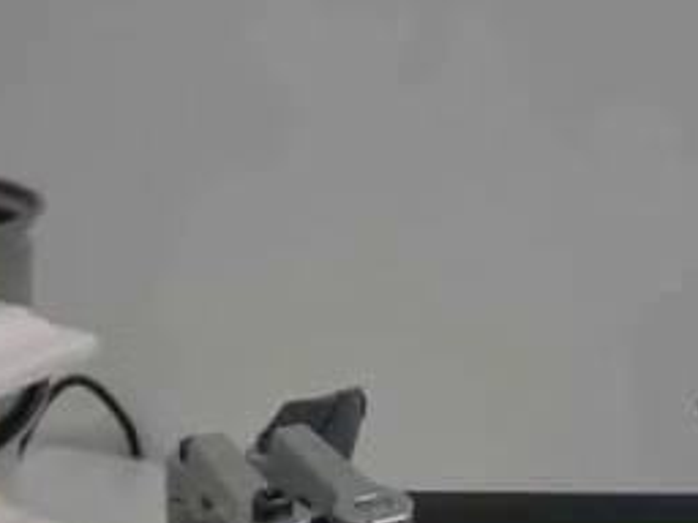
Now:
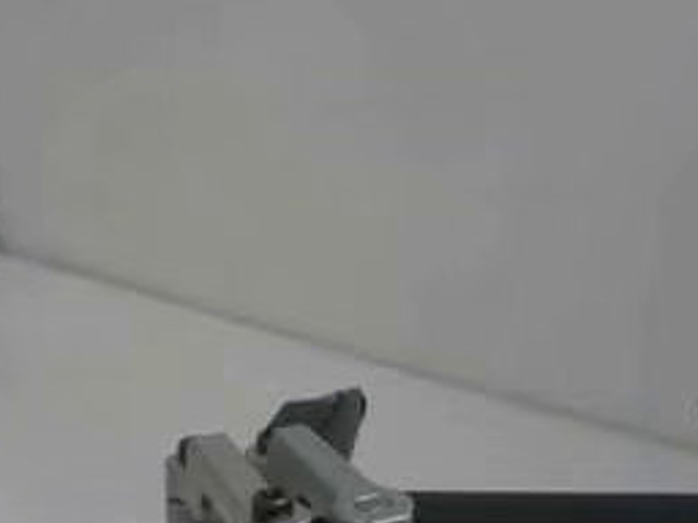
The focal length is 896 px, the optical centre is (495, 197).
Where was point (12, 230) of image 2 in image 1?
[148, 429]
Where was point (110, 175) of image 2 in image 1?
[241, 373]
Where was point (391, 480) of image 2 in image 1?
out of view
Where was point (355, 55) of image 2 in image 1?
[456, 233]
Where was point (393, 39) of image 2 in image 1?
[490, 213]
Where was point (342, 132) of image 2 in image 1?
[453, 305]
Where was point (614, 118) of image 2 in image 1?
out of view
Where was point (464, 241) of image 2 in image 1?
[583, 391]
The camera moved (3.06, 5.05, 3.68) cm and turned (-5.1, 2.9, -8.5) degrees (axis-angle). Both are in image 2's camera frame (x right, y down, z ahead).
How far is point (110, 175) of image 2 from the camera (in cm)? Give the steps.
Match in image 1: (241, 373)
Lens distortion: small
Without the rotation = (241, 373) rotated by (5.1, -2.9, 8.5) degrees = (177, 251)
Parallax in y = 251 - 175 = 76 px
Pixels from centre = 251 - 197 = 54 px
Depth = (focal length × move down - pixels from centre × move ahead) / parallax = (896 × 5.05 - 54 × 3.68) / 76 = (4524.8 - 198.72) / 76 = 4326.08 / 76 = 56.9 cm
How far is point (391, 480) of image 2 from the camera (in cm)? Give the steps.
Match in image 1: out of view, so can't triangulate
Depth by eye ≈ 42.8 cm
